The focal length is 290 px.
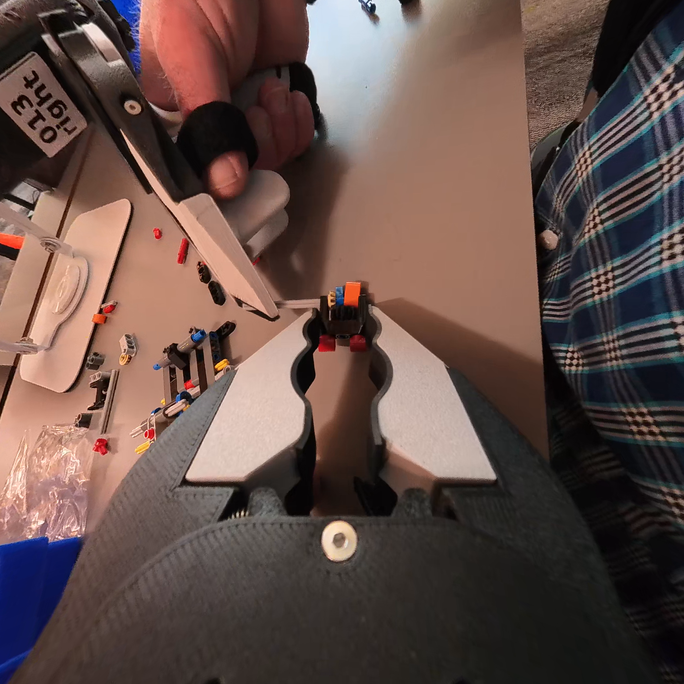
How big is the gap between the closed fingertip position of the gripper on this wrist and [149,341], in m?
0.194

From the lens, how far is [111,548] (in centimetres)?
5.2

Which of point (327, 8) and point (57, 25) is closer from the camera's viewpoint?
point (57, 25)

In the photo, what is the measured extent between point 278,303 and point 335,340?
0.130ft

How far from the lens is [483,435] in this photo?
0.072m

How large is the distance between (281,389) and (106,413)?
0.252m

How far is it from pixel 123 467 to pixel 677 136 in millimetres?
328

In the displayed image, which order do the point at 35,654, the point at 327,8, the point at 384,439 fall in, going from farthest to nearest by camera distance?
1. the point at 327,8
2. the point at 384,439
3. the point at 35,654

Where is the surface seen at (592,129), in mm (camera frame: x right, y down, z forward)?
(77, -65, 88)

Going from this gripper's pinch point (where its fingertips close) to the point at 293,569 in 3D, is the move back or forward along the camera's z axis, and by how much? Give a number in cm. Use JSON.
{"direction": "back", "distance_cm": 10.6}

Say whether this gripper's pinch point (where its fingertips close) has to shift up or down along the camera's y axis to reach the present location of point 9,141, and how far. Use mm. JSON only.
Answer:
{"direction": "up", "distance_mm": 85}

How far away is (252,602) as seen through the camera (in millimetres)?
43

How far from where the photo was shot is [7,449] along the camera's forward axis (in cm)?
33.7

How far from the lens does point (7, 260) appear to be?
343.5cm

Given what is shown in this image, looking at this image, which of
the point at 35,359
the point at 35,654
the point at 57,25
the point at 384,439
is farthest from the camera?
the point at 35,359

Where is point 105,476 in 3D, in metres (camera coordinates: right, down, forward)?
(-0.192, 0.109, 0.233)

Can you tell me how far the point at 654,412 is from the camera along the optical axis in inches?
2.91

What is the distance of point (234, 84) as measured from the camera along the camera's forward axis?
14.9 cm

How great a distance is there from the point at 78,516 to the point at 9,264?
4983mm

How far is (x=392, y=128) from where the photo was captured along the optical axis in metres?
0.177

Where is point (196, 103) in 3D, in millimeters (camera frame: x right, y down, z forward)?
(-65, -106, 128)

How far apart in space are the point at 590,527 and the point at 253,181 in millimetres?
216

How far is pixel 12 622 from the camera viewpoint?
0.579ft

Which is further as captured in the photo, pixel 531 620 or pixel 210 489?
pixel 210 489

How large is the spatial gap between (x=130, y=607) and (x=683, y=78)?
0.512 ft

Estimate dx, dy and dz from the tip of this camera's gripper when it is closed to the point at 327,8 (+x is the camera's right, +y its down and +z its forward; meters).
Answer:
(-0.012, -0.262, 0.086)
